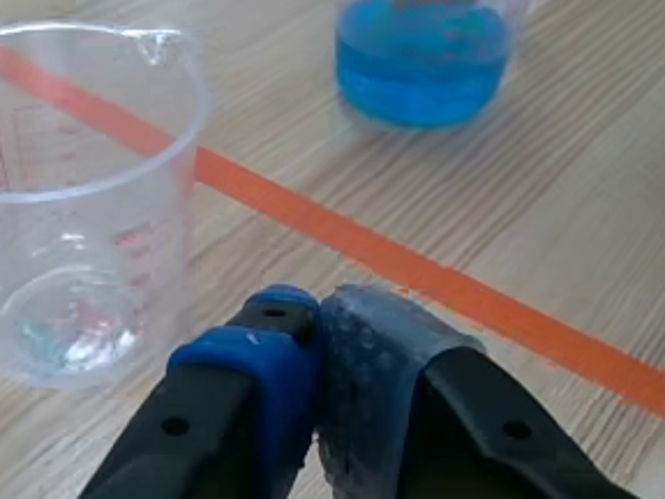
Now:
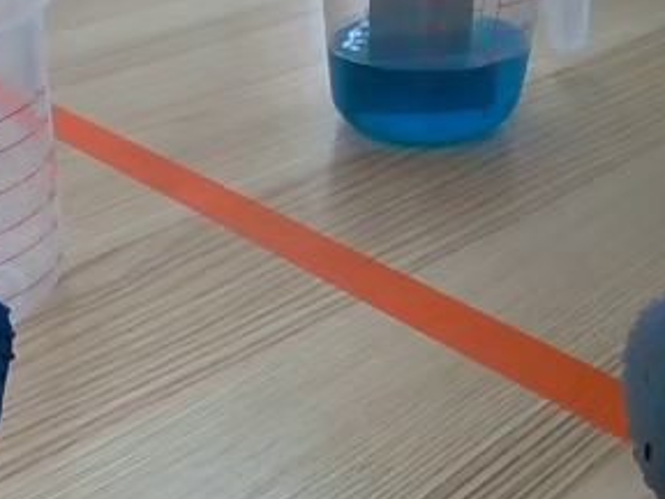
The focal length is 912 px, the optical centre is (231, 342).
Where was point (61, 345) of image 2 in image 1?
hidden
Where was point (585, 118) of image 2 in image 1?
[546, 91]
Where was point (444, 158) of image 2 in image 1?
[444, 140]
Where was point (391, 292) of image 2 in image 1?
[452, 290]
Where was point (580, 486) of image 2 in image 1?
[646, 460]
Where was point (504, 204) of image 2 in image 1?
[510, 191]
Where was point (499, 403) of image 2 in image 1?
[569, 392]
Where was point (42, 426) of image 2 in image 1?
hidden
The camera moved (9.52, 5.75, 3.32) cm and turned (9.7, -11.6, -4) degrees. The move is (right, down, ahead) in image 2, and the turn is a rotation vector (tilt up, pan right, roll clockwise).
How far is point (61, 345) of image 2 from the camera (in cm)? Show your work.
Match in image 1: hidden, so can't triangulate
Depth ≈ 25.5 cm
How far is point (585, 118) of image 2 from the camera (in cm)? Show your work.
Match in image 1: (546, 91)
Lens distortion: small
Corrected for the turn = (546, 91) rotated by (-9.7, 11.6, 4) degrees = (771, 266)
Shift in x = 771 - 585 = 186 px
Pixels from centre = 771 - 231 = 540 px
Depth = (focal length · move right - pixels from centre · move ahead) / shift = (912 · 9.52 - 540 · 3.32) / 186 = (8682.24 - 1792.8) / 186 = 6889.44 / 186 = 37.0 cm
